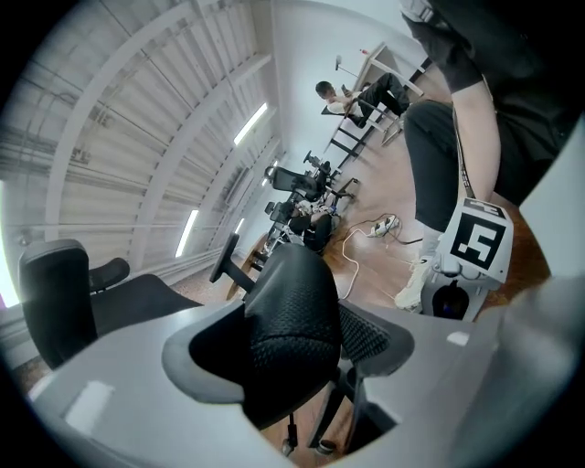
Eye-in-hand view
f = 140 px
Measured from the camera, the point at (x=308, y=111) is 2984mm away.
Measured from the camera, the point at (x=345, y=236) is 1341mm away.
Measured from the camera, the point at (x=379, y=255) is 712mm away.
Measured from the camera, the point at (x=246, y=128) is 2551mm away.
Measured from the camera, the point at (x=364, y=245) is 930mm away.
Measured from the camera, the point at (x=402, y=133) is 1095mm away.
